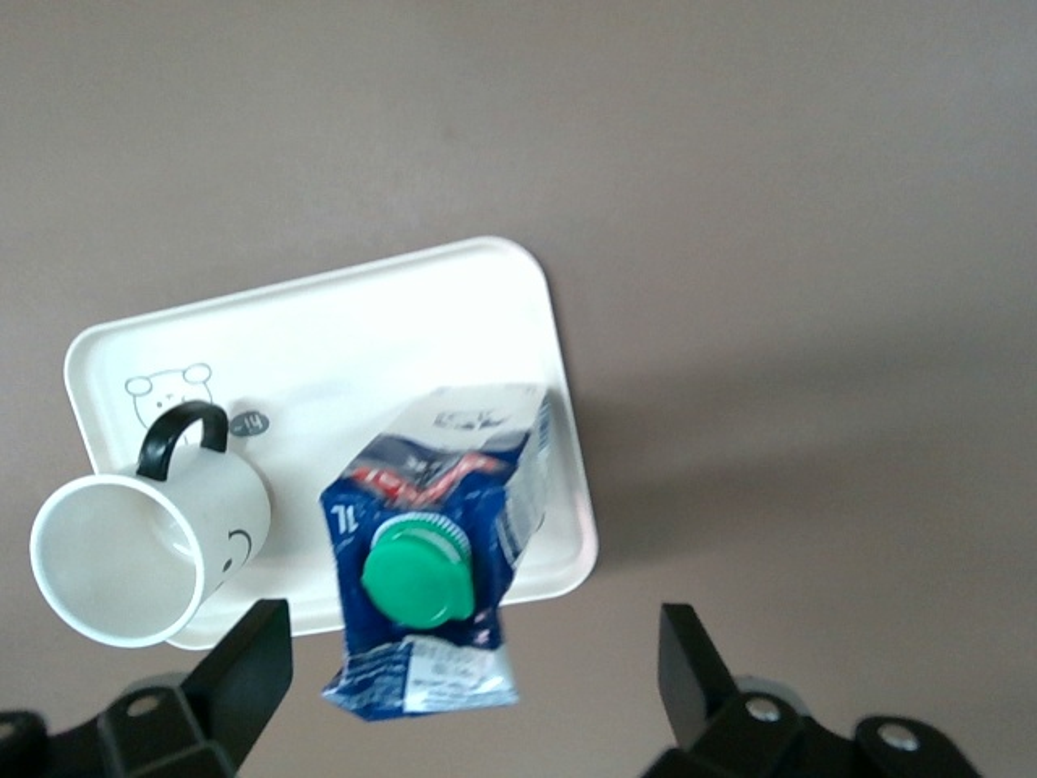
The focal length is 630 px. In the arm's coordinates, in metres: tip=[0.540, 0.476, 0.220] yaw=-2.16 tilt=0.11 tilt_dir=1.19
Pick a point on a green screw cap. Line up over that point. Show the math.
Green screw cap: at (417, 571)
Spot straight below the gripper: (502, 556)
Offset right in the image ≈ -0.024 m
Offset up in the image ≈ 0.001 m
Image right, in the arm's axes = (cos(yaw), sin(yaw)) = (cos(-2.16), sin(-2.16)) = (-0.556, -0.831)
Image up, in the arm's axes = (-sin(yaw), cos(yaw)) = (0.831, -0.556)
Move = offset right × image right + offset up × image up = -0.024 × (-0.556, -0.831) + 0.001 × (0.831, -0.556) = (0.014, 0.019) m
Goal = tip + move = (0.540, 0.476) + (0.014, 0.019) = (0.554, 0.495) m
Distance to move = √(0.014² + 0.019²) = 0.024 m
Already lined up (within 0.02 m)? 0.024 ≥ 0.02, so no
